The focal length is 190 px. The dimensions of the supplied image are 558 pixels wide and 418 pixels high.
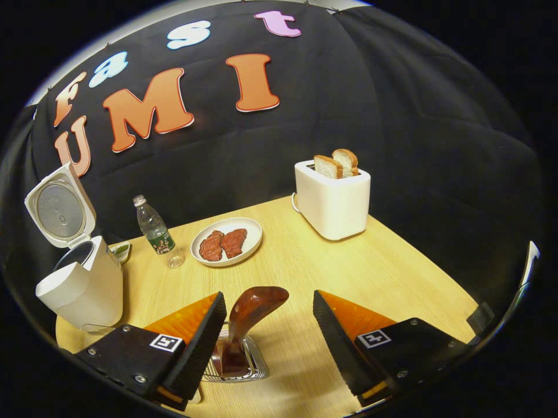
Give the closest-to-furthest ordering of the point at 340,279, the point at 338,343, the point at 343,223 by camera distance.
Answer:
the point at 338,343, the point at 340,279, the point at 343,223

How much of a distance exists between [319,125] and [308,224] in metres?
0.454

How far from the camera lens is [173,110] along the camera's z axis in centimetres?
48.5

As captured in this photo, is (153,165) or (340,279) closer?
(340,279)

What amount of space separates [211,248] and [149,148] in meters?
0.483

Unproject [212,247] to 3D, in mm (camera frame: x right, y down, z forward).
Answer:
(-173, 113, 452)

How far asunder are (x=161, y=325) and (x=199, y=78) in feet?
2.445

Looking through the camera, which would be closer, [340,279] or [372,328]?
[372,328]

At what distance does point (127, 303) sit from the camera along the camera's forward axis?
281 millimetres

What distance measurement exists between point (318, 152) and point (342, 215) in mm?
437

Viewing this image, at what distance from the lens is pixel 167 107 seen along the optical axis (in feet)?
1.542

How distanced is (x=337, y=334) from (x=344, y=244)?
336mm

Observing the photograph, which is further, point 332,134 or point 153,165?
point 332,134

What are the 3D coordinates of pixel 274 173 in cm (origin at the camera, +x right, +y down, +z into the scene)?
(-1.8, -15.5, 70.7)

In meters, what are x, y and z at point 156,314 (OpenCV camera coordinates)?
(-0.251, 0.253, 0.262)

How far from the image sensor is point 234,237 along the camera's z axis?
481 mm

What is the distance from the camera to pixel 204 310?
0.340ft

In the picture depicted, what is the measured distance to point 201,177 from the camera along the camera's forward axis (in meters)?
0.638

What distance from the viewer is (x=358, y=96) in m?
0.608

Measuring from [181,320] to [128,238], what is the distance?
0.872 m

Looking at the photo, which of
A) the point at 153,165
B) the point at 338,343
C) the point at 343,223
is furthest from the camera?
the point at 153,165

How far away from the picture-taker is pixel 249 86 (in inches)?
20.45

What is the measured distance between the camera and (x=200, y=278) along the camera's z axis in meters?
0.369
